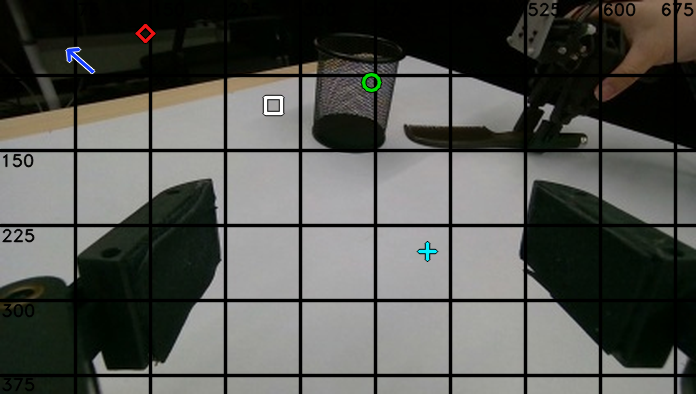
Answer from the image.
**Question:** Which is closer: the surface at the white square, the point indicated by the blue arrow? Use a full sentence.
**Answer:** The nearer to the camera, of the surface at the white square and the point indicated by the blue arrow, is the surface at the white square.

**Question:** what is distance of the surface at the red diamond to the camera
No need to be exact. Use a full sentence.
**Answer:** The surface at the red diamond has a depth from the camera of 1.51 meters.

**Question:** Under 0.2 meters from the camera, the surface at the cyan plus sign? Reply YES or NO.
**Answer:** NO.

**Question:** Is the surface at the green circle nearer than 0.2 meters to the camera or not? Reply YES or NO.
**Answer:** NO.

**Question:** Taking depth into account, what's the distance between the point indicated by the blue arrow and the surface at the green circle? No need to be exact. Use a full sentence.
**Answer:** The direct distance between the point indicated by the blue arrow and the surface at the green circle works out to 1.59 meters.

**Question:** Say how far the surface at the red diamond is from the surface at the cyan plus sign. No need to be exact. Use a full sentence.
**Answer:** The Euclidean distance from the surface at the red diamond to the surface at the cyan plus sign measures 1.71 meters.

